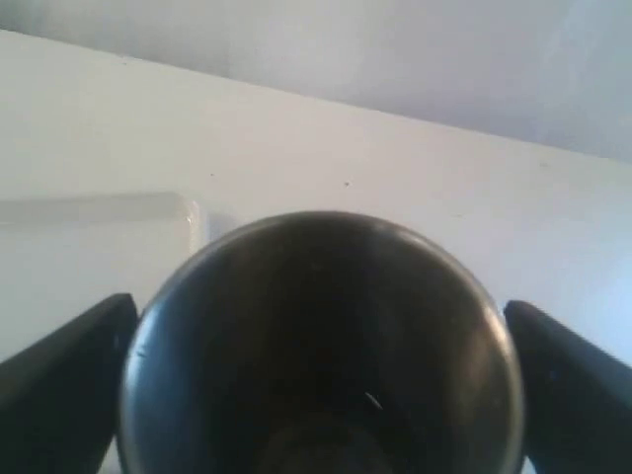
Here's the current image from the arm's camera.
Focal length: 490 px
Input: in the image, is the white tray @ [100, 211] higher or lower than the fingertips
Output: In the image, the white tray @ [100, 211] appears higher than the fingertips.
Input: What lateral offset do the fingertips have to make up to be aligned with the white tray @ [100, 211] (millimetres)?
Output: Just about 137 mm to the left.
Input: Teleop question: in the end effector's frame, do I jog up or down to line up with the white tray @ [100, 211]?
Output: Go down.
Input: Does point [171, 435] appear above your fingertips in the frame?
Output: No.
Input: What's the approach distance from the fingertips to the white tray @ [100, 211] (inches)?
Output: Roughly 7.7 in ahead of the tips.
